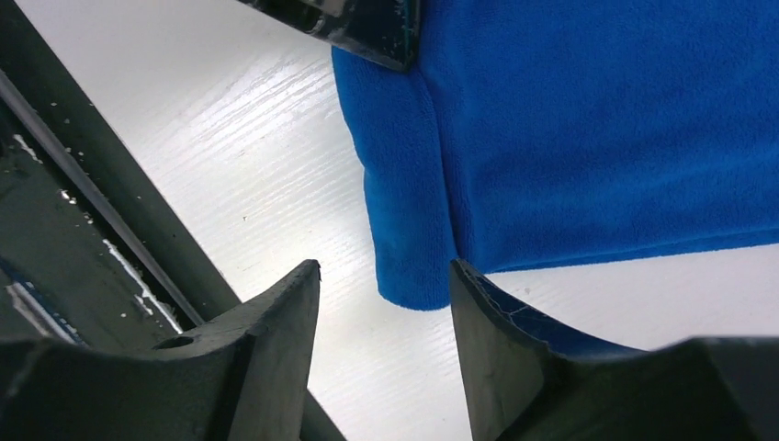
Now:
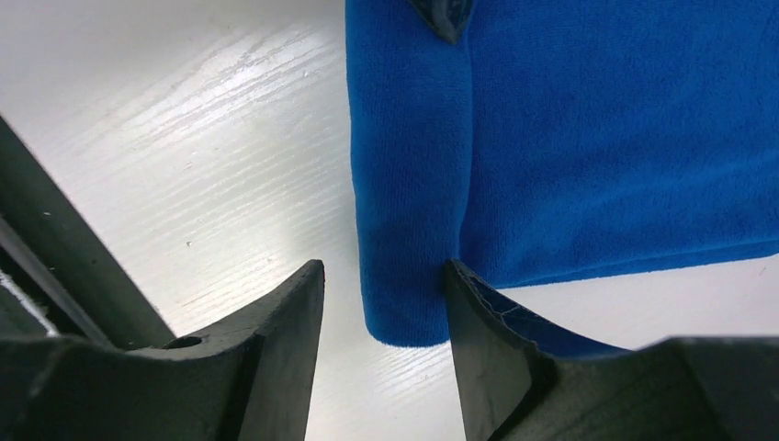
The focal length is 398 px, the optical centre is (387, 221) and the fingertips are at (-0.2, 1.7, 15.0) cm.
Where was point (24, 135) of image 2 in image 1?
[120, 133]
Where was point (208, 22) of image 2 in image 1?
[252, 32]
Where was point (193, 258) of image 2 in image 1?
[248, 230]
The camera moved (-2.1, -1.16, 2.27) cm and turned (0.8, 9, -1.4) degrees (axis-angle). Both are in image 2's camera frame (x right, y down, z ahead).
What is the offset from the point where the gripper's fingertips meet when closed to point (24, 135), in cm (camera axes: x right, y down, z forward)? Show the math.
In image 1: (120, 133)
Lens distortion: small, but there's too little parallax to triangulate reliably
Depth by eye ≈ 16.6 cm
Right of the camera ≈ -15.3 cm
Down from the camera ≈ -3.6 cm
Offset = (right, down, depth) - fingertips = (-15.3, -3.6, 16.6) - (-0.2, 1.7, 15.0) = (-15.1, -5.3, 1.6) cm
Between the fingers? no
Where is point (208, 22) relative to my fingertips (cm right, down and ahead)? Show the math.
In image 1: (252, 32)
Lens distortion: small
Corrected for the turn = (252, 32) rotated by (-0.8, -9, 1.4) degrees = (184, 22)
Parallax in x = 184 - 208 = -24 px
Pixels from centre = 184 - 387 = -203 px
Depth = (focal length × move right - pixels from centre × move ahead) / parallax = (398 × (-2.1) - (-203) × 2.27) / (-24) = (-835.8 - (-460.81)) / (-24) = -374.99 / (-24) = 15.6 cm
Right of the camera = (x - centre x) × depth / focal length = (208 - 387) × 15.6 / 398 = -7.0 cm
Down from the camera = (y - centre y) × depth / focal length = (22 - 221) × 15.6 / 398 = -7.8 cm
Offset = (right, down, depth) - fingertips = (-7.0, -7.8, 15.6) - (-0.2, 1.7, 15.0) = (-6.8, -9.5, 0.6) cm
Between the fingers? no
